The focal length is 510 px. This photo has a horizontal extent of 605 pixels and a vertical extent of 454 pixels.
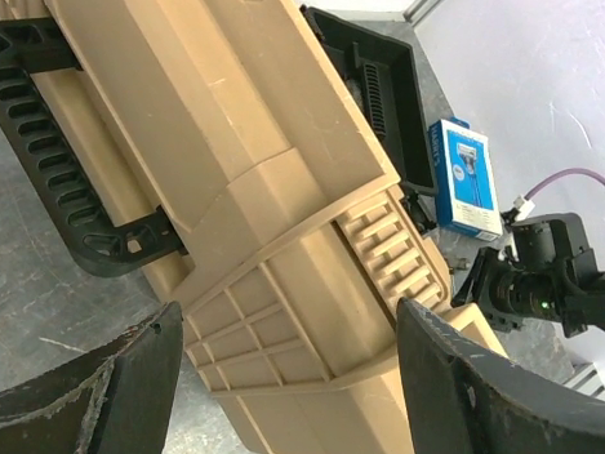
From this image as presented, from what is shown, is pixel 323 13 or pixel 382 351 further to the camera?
pixel 323 13

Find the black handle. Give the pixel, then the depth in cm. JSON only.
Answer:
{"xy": [56, 155], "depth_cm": 24.3}

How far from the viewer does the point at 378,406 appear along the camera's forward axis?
0.183 m

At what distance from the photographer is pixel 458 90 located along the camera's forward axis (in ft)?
3.202

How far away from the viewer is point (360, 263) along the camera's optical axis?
0.188m

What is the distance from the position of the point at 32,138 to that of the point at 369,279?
172 mm

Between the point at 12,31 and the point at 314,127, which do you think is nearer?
the point at 314,127

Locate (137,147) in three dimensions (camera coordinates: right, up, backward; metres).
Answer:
(-0.082, 0.039, -0.252)

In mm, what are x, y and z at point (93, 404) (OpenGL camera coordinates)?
(-34, -29, -81)

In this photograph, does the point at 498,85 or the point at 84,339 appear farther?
the point at 498,85

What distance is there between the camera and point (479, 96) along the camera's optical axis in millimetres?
945

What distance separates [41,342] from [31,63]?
0.310 metres

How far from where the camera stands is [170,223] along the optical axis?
0.263 meters

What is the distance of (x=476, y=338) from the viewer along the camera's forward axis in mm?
174

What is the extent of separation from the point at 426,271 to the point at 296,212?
52 mm

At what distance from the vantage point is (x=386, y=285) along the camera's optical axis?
182 millimetres

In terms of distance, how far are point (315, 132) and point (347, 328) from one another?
0.072 metres

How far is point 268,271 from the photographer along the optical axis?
0.621 feet
